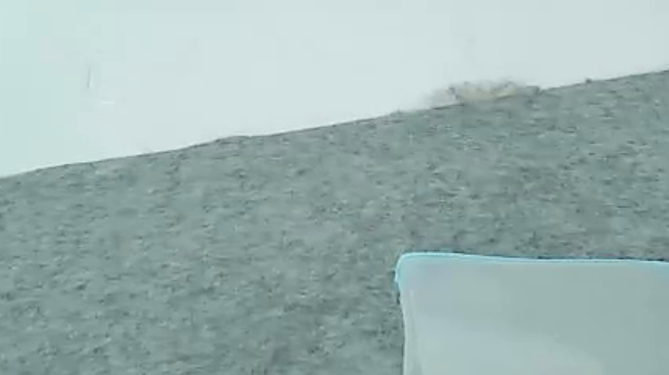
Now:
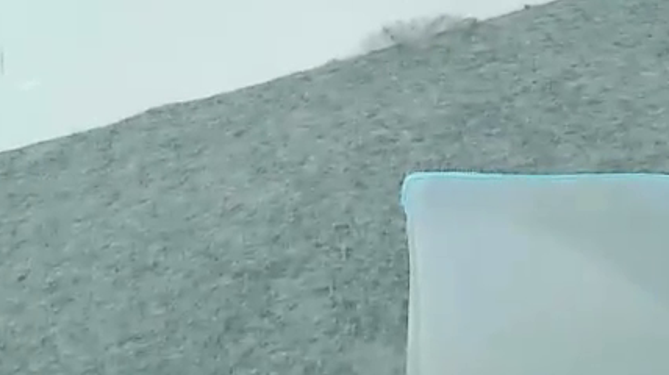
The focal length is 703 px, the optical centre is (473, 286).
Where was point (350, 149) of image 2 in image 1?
[409, 198]
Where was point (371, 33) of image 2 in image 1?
[437, 91]
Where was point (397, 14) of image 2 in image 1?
[465, 76]
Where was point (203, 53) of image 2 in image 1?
[278, 93]
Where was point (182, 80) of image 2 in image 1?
[254, 115]
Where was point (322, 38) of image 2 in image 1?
[391, 90]
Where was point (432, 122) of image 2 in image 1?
[489, 181]
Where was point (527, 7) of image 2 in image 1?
[589, 81]
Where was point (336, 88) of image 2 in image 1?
[400, 138]
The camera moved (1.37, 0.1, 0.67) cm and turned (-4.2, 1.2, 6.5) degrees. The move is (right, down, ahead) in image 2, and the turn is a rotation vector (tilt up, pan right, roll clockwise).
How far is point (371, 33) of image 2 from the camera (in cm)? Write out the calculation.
Same point in image 1: (437, 91)
Lens distortion: small
With the camera's turn undone = (437, 91) rotated by (4.2, -1.2, -6.5) degrees = (396, 40)
Disparity in x = 396 - 371 = 25 px
Pixels from centre = 396 - 473 = -77 px
Depth = (focal length * move right - pixels from centre * move ahead) / disparity = (703 * 1.37 - (-77) * 0.67) / 25 = (963.11 - (-51.59)) / 25 = 1014.7 / 25 = 40.6 cm
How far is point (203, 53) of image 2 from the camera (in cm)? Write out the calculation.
Same point in image 1: (278, 93)
Lens distortion: small
With the camera's turn undone = (278, 93) rotated by (4.2, -1.2, -6.5) degrees = (233, 60)
Disparity in x = 233 - 203 = 30 px
Pixels from centre = 233 - 473 = -240 px
Depth = (focal length * move right - pixels from centre * move ahead) / disparity = (703 * 1.37 - (-240) * 0.67) / 30 = (963.11 - (-160.8)) / 30 = 1123.91 / 30 = 37.5 cm
